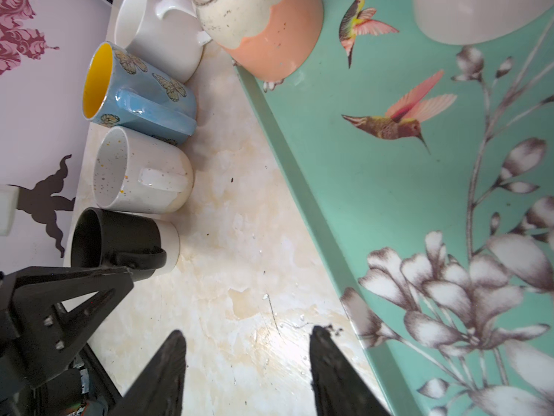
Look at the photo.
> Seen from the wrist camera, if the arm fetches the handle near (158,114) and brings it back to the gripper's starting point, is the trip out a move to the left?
yes
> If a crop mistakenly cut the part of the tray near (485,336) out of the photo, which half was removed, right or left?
right
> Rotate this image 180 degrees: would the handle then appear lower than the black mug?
yes
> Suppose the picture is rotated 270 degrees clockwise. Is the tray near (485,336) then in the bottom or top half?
top
